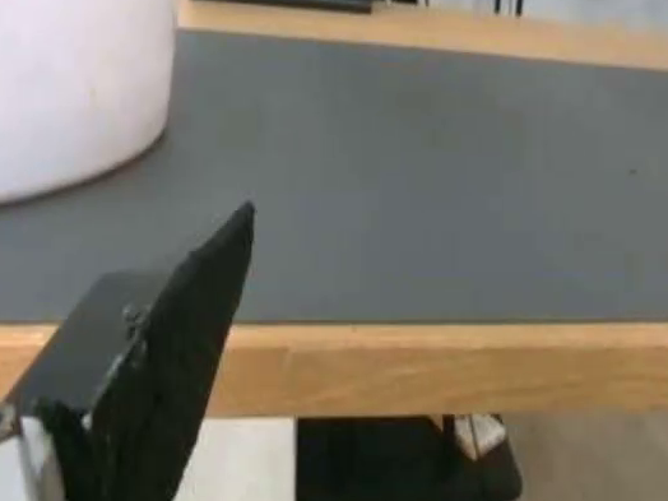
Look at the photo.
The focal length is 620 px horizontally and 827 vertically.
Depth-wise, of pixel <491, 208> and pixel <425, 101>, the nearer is pixel <491, 208>.
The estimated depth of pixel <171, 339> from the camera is 10.1 cm.
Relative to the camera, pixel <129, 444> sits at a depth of 9.2 cm.
